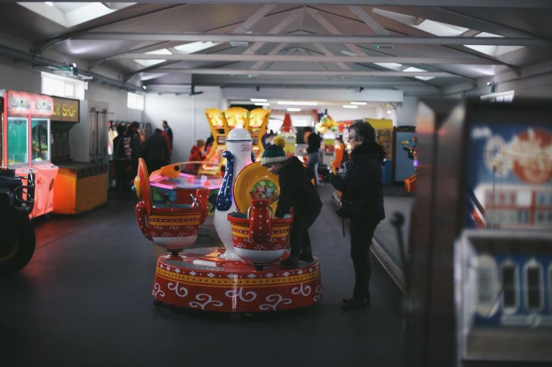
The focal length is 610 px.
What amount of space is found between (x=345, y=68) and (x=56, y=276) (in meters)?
14.4

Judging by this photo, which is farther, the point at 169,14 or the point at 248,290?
the point at 169,14

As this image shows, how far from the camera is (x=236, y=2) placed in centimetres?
832

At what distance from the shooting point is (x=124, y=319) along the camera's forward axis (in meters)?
4.71

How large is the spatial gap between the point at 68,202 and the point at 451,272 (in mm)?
9270

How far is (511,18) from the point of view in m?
10.4

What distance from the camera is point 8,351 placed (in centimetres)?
393

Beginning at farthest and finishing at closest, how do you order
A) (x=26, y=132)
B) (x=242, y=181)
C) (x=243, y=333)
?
(x=26, y=132) → (x=242, y=181) → (x=243, y=333)

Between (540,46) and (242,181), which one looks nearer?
(242,181)

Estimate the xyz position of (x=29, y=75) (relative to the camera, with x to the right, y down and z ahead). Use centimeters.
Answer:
(-456, -201, 1133)

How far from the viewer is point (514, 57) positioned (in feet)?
44.9

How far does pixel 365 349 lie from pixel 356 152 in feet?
5.29

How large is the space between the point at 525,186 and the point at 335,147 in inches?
764

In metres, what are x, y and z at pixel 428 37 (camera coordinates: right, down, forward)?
(2.90, -2.78, 11.60)

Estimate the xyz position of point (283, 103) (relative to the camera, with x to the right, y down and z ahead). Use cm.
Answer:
(32, -353, 2681)

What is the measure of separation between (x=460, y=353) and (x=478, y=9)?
951 centimetres

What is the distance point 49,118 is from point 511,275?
9.45 meters

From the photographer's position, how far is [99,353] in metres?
3.95

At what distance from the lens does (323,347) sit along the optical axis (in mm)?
4164

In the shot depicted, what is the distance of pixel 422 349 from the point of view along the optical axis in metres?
1.90

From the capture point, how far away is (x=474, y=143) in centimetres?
187

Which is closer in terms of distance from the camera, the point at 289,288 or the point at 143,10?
the point at 289,288

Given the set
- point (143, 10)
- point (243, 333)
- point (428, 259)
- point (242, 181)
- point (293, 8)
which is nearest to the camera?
point (428, 259)
